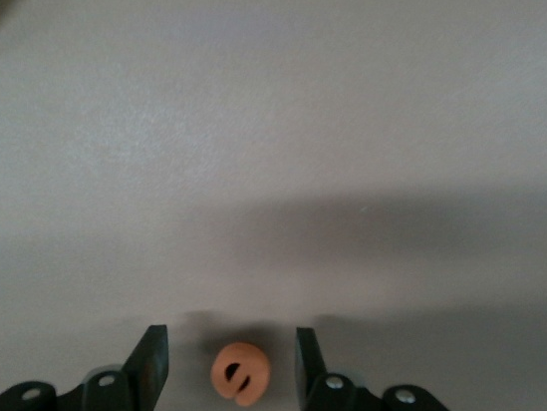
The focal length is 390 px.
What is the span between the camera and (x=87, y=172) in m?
0.176

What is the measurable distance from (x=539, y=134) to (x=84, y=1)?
8.19 inches

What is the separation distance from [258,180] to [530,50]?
12.6cm

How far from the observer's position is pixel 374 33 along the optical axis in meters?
0.166

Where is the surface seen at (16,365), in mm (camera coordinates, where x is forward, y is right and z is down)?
(185, -128, 80)

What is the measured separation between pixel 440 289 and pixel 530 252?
4.1cm

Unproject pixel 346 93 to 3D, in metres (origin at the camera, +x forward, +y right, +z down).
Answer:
(0.168, 0.031, -0.049)

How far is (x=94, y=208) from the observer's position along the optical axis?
0.178m

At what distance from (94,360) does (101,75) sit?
136 mm

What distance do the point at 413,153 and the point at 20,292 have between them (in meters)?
0.196

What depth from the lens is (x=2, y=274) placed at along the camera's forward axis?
18.2 centimetres

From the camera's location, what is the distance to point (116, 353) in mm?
182

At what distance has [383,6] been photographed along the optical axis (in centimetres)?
16.5

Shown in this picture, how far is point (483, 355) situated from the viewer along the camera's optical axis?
0.570 feet

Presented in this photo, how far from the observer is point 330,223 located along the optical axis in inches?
6.81

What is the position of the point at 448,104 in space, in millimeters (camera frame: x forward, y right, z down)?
(167, 75, -43)

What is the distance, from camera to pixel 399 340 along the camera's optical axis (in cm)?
17.5

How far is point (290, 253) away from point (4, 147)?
0.475 ft
